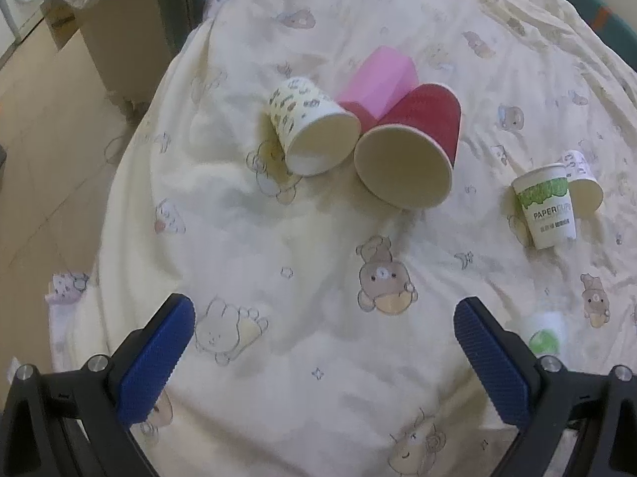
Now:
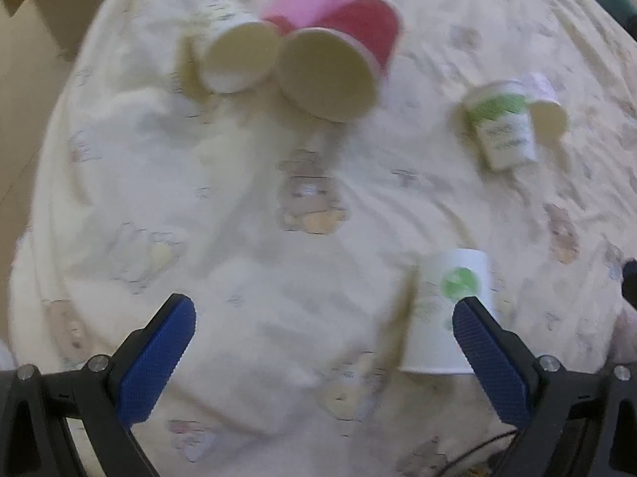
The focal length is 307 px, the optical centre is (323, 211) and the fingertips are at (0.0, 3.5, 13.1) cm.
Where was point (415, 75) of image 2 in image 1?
[470, 159]
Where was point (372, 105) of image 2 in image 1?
[443, 198]
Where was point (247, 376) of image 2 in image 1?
[328, 440]
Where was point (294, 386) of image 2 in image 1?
[368, 448]
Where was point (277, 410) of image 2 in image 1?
[352, 469]
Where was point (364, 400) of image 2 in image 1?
[424, 457]
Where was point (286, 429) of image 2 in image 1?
out of view
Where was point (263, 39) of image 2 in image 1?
[346, 129]
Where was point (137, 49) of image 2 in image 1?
[217, 122]
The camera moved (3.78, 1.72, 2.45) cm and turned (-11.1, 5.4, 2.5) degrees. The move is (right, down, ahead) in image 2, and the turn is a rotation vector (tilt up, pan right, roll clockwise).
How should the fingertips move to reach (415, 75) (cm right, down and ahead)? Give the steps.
Same point in image 1: (470, 159)
Lens distortion: too large to triangulate
Depth by eye: about 29.3 cm
Right of the camera: about 9.8 cm
Down from the camera: about -14.4 cm
Offset = (right, down, depth) - fingertips = (9.8, -14.4, 29.3) - (0.0, 3.5, 13.1) = (9.8, -17.9, 16.2) cm
Would the fingertips close on that exact spot? no
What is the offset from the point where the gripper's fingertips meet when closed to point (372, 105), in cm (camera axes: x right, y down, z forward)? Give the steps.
Same point in image 1: (443, 198)
Lens distortion: too large to triangulate
Depth by eye: about 21.9 cm
Right of the camera: about 3.7 cm
Down from the camera: about -7.9 cm
Offset = (right, down, depth) - fingertips = (3.7, -7.9, 21.9) - (0.0, 3.5, 13.1) = (3.7, -11.4, 8.8) cm
Would the fingertips close on that exact spot? no
